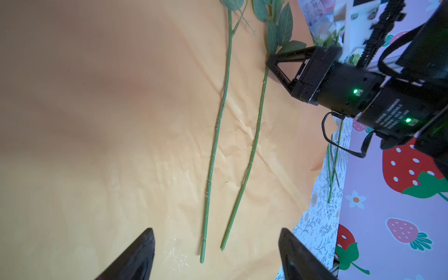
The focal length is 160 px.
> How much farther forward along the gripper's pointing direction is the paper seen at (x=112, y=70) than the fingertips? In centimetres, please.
10.7
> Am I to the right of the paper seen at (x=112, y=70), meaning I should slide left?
Yes.
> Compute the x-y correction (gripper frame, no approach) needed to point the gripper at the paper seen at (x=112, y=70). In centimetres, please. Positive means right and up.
[-10.0, 8.1]
